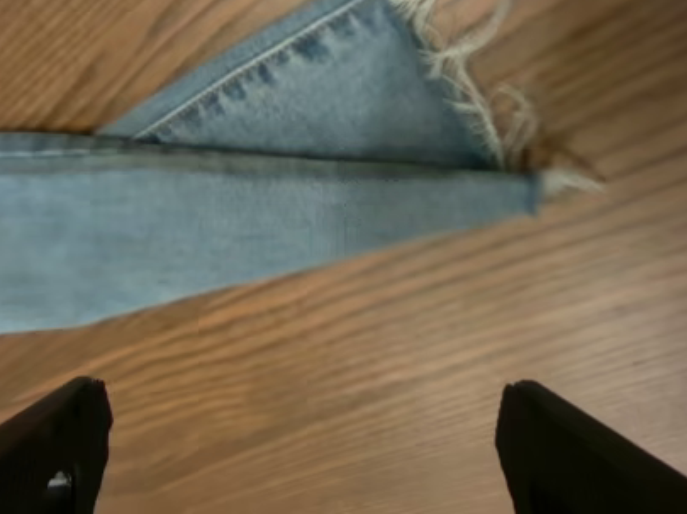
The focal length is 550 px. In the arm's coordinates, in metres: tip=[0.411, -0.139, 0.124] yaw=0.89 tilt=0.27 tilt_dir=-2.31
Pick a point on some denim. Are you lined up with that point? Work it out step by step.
Denim: pixel (297, 160)
Spot straight below the gripper: (396, 163)
Error right in the image ~ -0.039 m
Error up in the image ~ -0.002 m
Image right, in the arm's axes = (cos(yaw), sin(yaw)) = (cos(0.89), sin(0.89)) = (0.629, 0.777)
Image up, in the arm's axes = (-sin(yaw), cos(yaw)) = (-0.777, 0.629)
Move = error right * image right + error up * image up = -0.039 * (0.629, 0.777) + (-0.002) * (-0.777, 0.629) = (-0.023, -0.032) m
Target = tip + move = (0.411, -0.139) + (-0.023, -0.032) = (0.388, -0.171) m
Distance to move = sqrt((-0.023)**2 + (-0.032)**2) = 0.039 m
Lined up (within 0.02 m)? 0.039 >= 0.02, so no
